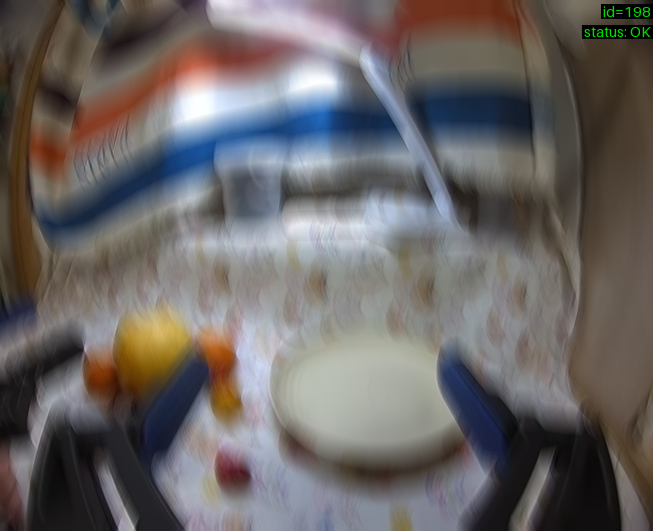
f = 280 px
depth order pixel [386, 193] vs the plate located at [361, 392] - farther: pixel [386, 193]
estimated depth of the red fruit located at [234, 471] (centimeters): 13.9
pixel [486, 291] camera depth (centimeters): 30.0
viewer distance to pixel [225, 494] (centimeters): 13.0
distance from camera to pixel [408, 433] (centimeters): 19.2
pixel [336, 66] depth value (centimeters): 29.8
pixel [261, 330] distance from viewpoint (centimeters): 35.0
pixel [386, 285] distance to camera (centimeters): 32.0
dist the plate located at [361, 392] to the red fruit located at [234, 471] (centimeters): 14.7
